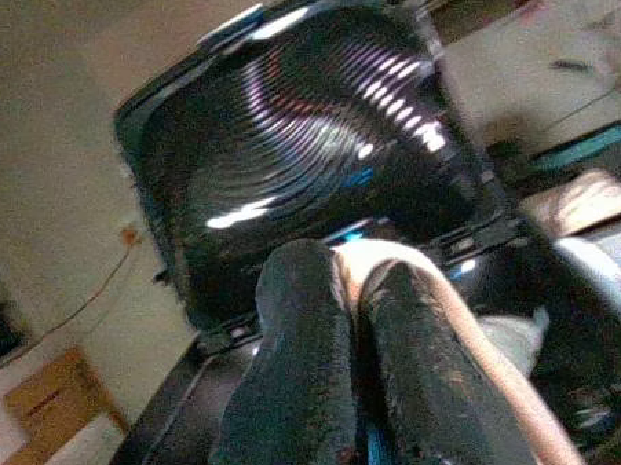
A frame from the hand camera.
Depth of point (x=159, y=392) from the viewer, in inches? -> 34.7 inches
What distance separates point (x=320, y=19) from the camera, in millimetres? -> 789 millimetres
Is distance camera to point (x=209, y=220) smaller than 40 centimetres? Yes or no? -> No
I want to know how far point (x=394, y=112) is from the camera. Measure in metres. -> 0.775 metres
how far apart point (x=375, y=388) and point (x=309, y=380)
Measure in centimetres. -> 1.2 centimetres
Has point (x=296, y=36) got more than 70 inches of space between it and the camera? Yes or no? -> No
